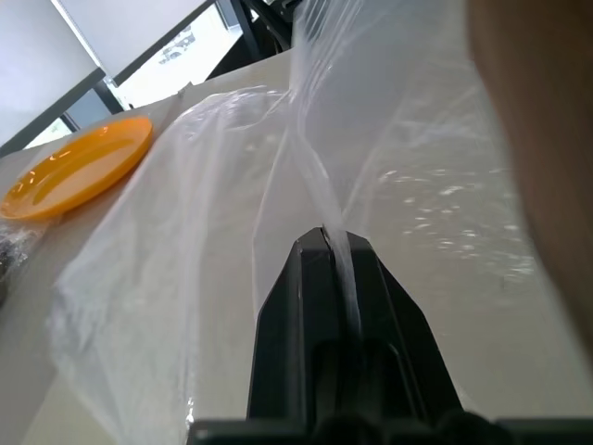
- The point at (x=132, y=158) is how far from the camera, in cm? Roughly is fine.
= 41
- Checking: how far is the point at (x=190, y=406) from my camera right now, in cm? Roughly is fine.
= 17
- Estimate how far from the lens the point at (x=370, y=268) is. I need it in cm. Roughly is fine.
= 7
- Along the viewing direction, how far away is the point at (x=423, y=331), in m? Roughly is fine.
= 0.06
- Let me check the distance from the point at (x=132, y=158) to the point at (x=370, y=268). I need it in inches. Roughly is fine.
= 16
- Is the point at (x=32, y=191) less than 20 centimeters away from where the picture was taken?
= no
